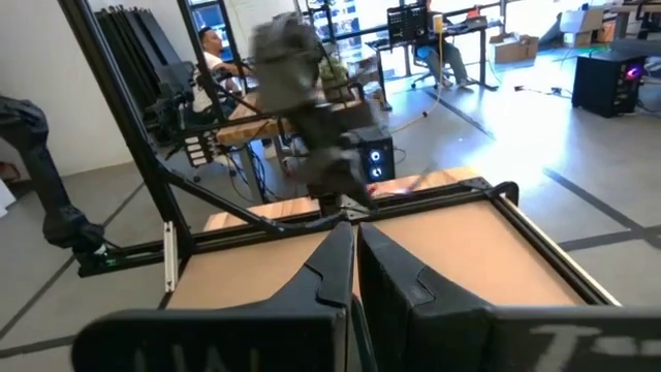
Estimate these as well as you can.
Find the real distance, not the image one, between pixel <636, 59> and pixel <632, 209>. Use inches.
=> 72.8 in or so.
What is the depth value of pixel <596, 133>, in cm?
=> About 287.5 cm from the camera.
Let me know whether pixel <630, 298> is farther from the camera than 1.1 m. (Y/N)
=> Y
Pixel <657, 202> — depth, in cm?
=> Around 196.6 cm.
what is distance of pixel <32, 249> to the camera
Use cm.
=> Somewhere near 292.2 cm.
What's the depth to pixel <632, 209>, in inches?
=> I'd say 76.8 in.
